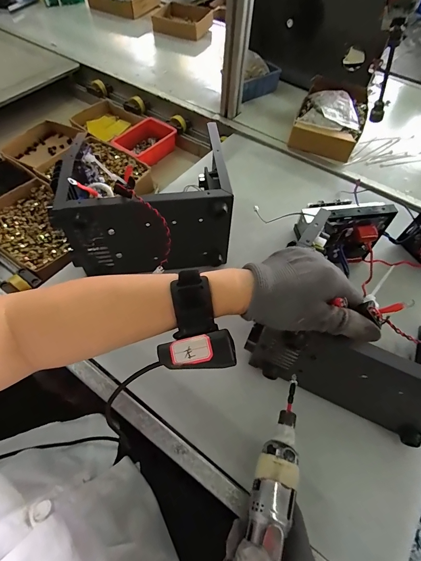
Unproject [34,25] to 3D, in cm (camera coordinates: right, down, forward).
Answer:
(-66.0, -96.1, 114.9)

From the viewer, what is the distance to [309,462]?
37.8 cm

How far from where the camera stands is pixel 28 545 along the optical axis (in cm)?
20.4

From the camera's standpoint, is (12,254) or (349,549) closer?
(349,549)

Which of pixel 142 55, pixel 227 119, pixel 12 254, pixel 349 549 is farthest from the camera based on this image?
pixel 142 55

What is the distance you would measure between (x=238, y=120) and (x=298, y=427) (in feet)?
2.271

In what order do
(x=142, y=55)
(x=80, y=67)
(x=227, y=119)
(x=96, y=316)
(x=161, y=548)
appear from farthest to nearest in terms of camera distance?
1. (x=142, y=55)
2. (x=80, y=67)
3. (x=227, y=119)
4. (x=161, y=548)
5. (x=96, y=316)

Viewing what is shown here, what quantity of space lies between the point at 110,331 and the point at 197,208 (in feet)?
0.702

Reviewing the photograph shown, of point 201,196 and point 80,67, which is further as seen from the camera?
point 80,67

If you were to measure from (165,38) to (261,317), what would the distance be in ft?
3.826

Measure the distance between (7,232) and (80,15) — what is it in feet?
3.471

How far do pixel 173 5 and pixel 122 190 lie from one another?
3.534ft

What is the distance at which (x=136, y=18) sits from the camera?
1131mm

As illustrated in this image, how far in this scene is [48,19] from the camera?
1153mm

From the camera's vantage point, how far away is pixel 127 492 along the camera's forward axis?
391 mm

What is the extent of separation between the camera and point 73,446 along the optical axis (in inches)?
18.21

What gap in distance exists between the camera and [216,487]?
13.49 inches

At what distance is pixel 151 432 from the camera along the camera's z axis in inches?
14.83

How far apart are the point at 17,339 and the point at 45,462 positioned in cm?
25.4

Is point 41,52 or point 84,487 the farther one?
point 41,52

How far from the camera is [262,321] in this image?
0.938ft

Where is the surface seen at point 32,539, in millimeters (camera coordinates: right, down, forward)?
(-122, 177, 209)

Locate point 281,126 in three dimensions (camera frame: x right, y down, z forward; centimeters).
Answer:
(17.2, -37.1, 73.8)
